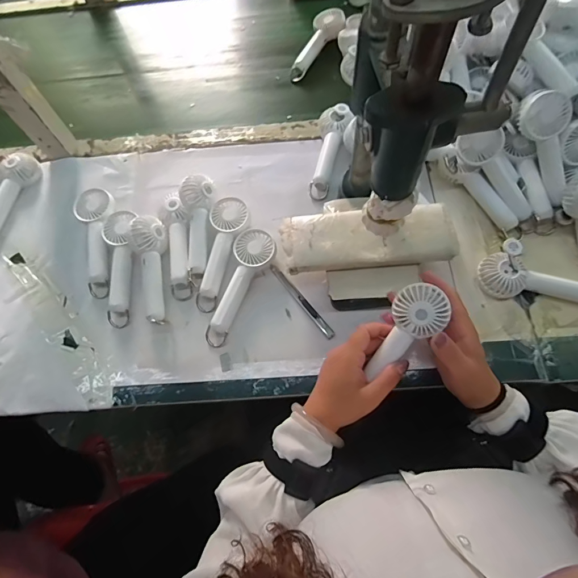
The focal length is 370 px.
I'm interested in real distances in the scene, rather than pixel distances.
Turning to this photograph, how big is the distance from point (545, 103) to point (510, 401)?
1.260ft

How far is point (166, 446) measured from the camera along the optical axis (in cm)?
112.7

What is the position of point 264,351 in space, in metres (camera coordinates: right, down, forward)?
(-0.031, 0.081, 0.479)

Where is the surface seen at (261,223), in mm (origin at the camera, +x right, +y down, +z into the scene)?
(-41, -98, 554)

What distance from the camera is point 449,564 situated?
22.6 centimetres

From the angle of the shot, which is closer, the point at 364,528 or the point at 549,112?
the point at 364,528

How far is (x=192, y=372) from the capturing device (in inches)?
18.59

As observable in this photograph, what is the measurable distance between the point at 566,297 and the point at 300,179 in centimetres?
39.4

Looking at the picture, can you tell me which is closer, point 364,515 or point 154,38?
point 364,515

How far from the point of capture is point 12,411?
1.526ft

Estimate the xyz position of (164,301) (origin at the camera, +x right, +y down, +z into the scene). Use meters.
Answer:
(-0.170, 0.017, 0.502)

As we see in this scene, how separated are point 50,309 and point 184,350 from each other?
207mm

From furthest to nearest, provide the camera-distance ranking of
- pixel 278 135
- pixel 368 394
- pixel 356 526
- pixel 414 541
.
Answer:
pixel 278 135
pixel 368 394
pixel 356 526
pixel 414 541

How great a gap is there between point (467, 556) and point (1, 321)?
593 mm

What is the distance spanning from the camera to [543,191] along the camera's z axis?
51.0cm

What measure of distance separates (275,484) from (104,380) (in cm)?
25.9

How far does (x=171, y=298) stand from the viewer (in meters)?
0.51

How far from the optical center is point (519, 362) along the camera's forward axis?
1.484ft

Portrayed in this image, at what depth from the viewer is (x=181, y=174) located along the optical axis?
591 millimetres

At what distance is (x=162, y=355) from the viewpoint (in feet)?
1.58

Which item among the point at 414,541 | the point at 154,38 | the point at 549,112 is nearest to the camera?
the point at 414,541

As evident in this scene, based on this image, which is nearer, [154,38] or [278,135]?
[278,135]

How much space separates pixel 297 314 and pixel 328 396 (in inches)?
5.15
